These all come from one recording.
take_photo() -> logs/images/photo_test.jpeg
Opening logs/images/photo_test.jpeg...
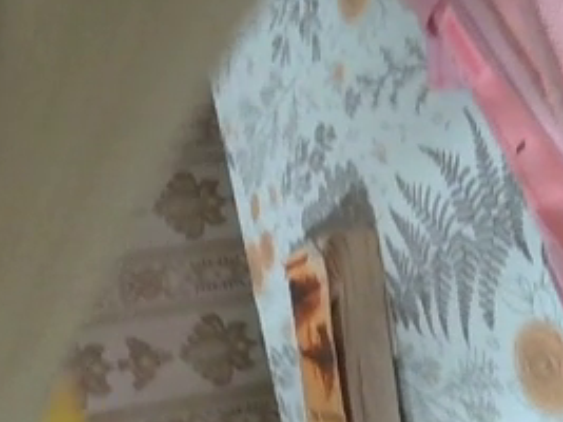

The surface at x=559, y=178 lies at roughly 10.9 inches from the camera.
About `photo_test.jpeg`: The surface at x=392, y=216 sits 18.2 inches from the camera.
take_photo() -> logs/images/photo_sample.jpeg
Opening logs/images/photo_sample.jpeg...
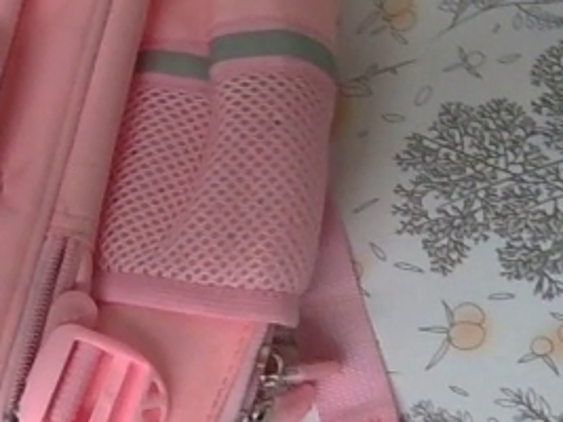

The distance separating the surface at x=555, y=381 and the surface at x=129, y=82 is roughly 6.3 inches.
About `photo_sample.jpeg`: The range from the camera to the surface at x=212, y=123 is 10.0 inches.
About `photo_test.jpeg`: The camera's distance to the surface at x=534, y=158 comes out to 11.4 inches.
